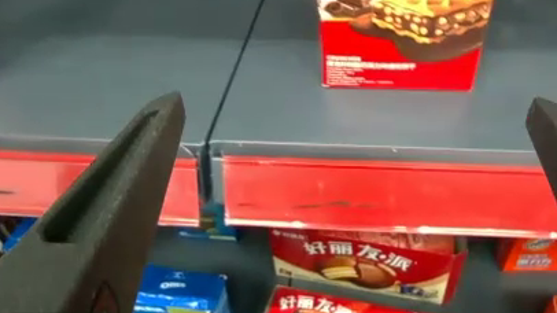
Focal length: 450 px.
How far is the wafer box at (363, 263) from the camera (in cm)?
61.1
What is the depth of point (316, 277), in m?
0.64
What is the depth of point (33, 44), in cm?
35.7
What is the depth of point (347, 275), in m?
0.62
